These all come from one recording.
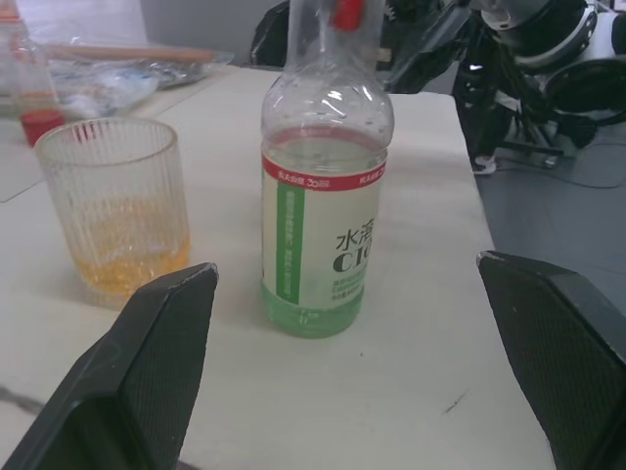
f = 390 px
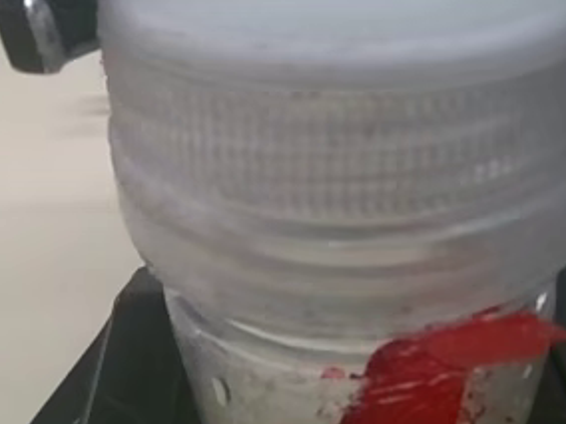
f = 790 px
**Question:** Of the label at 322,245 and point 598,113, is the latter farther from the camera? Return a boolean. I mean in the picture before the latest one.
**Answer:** true

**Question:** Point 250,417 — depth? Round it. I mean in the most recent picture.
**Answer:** 6cm

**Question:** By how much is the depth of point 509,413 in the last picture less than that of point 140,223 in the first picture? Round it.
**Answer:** 14cm

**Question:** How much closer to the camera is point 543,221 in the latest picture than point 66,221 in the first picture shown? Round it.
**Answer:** 15cm

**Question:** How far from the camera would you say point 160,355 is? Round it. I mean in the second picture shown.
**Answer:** 6cm

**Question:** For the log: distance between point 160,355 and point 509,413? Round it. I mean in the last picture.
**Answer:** 3cm

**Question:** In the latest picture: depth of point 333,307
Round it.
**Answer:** 5cm

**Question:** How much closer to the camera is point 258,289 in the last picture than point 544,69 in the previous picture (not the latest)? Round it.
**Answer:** 25cm

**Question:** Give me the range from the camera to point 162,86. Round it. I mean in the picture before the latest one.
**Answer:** 55cm

